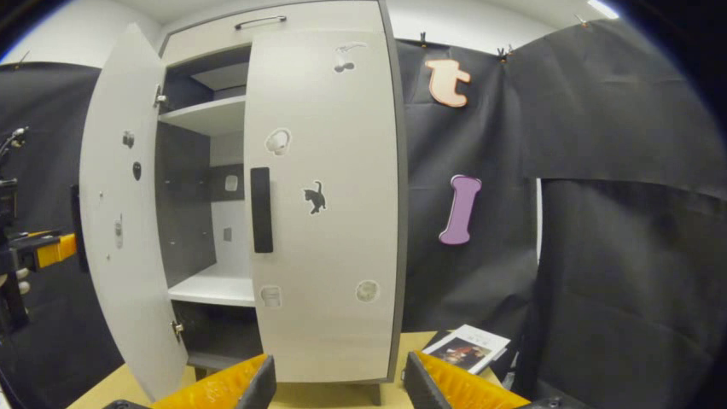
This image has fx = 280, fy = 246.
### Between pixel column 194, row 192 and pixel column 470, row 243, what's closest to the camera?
pixel column 194, row 192

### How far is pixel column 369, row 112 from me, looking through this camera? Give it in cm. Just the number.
44.8

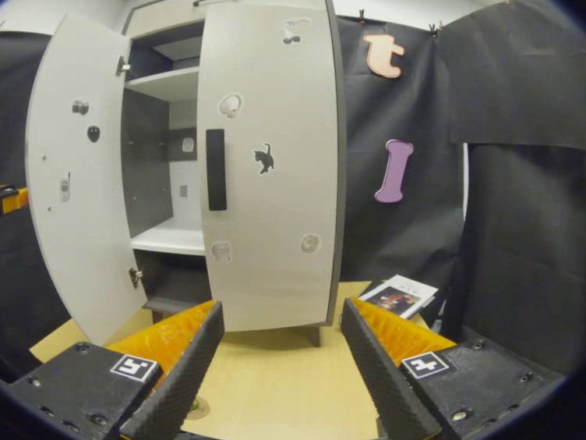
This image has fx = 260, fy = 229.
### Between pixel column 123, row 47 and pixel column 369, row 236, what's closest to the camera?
pixel column 123, row 47

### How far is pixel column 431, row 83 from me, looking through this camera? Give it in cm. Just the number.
85.7

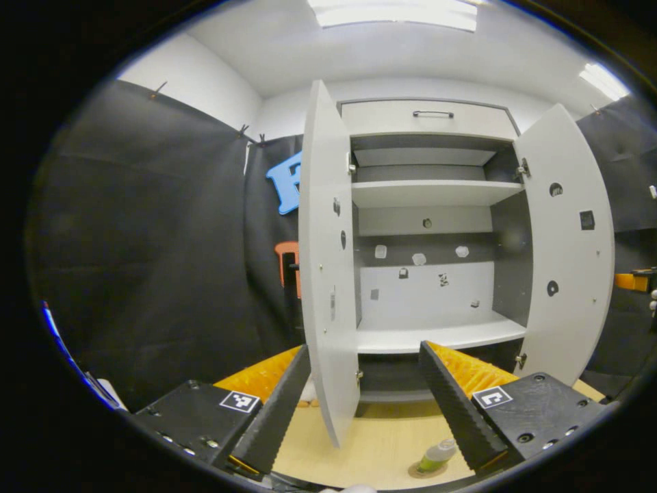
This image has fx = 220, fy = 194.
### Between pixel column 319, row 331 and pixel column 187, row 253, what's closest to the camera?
pixel column 319, row 331

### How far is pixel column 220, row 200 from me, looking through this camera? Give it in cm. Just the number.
91.5

